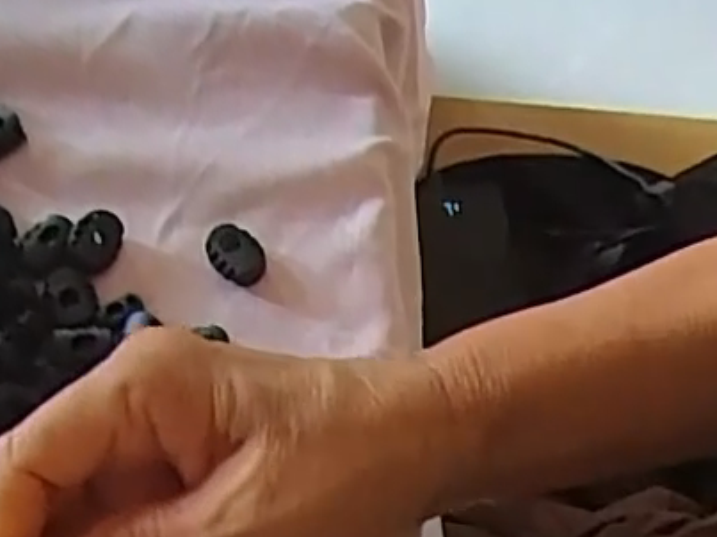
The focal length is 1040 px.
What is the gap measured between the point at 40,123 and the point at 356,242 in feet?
0.419

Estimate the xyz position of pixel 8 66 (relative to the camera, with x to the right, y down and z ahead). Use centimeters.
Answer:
(-13.1, -7.5, 39.8)

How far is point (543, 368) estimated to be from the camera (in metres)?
0.288

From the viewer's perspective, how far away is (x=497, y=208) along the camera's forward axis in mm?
637

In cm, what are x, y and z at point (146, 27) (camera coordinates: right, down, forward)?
(-8.1, -9.3, 40.9)

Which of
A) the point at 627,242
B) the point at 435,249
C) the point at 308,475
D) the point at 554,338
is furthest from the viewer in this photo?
the point at 435,249

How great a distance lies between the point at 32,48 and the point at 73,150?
4.5cm

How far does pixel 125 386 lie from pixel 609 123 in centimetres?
52.2

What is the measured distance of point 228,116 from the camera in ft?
1.296

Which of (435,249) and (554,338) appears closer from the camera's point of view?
(554,338)

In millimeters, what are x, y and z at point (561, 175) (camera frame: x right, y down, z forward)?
(128, -59, 659)

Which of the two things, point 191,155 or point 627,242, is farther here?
point 627,242

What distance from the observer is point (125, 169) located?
38.3cm

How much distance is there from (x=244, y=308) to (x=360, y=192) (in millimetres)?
62

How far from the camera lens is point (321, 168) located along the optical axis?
0.382 metres

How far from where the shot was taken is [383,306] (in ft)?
1.171

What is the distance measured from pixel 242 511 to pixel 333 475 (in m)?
0.024

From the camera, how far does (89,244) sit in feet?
1.166

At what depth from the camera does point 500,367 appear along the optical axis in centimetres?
29.1

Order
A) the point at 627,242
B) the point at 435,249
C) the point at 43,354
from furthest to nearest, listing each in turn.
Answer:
the point at 435,249 > the point at 627,242 > the point at 43,354

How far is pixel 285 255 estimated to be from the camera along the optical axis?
0.368 metres

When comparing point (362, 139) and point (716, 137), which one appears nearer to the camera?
point (362, 139)
